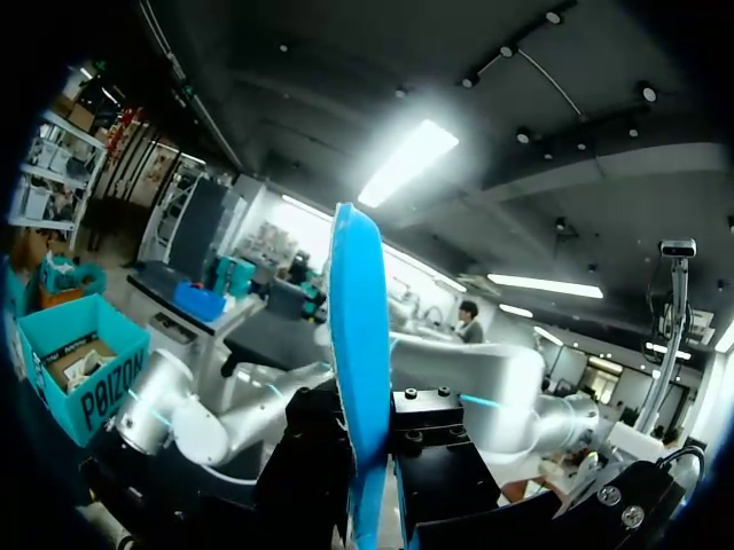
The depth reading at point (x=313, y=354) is 162 cm.
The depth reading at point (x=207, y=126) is 310 cm.
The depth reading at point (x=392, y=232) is 528 cm.
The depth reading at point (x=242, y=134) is 378 cm.
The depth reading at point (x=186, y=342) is 129 cm.
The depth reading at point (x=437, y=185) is 332 cm.
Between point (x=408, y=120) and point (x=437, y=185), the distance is 116 cm.
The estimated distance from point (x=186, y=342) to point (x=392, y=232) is 461 cm.
